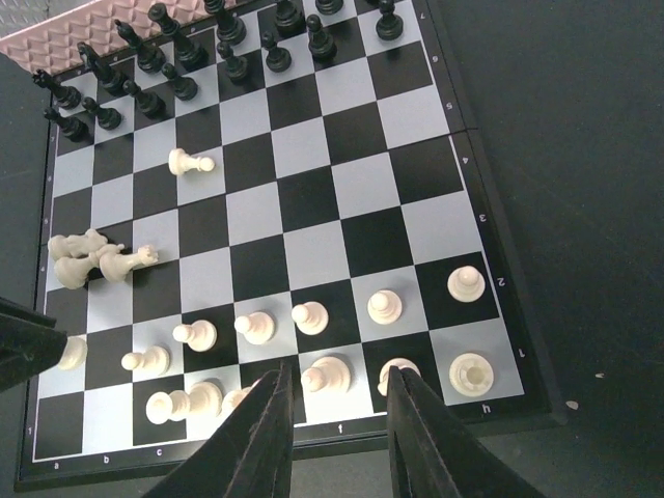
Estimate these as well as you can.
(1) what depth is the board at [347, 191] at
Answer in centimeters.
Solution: Roughly 21.4 centimeters.
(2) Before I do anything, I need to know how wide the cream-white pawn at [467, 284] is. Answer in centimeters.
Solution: Roughly 1.6 centimeters.
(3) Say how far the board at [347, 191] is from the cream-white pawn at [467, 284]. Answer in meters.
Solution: I'd say 0.079 meters.
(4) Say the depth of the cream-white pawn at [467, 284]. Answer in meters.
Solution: Somewhere near 0.172 meters.
